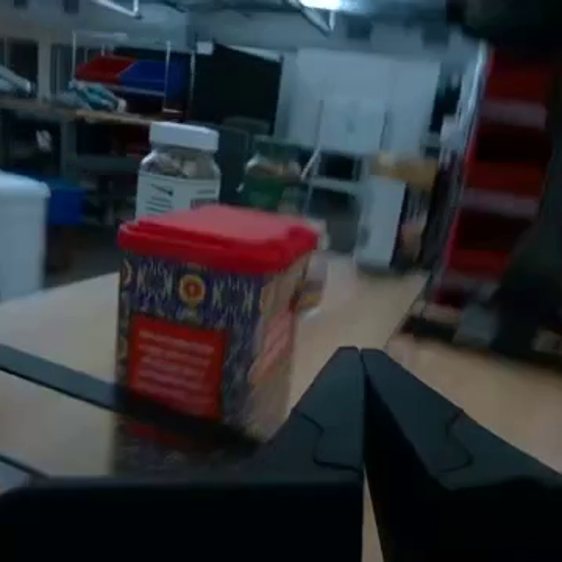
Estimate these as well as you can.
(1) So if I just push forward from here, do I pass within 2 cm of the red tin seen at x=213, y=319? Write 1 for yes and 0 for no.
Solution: 0
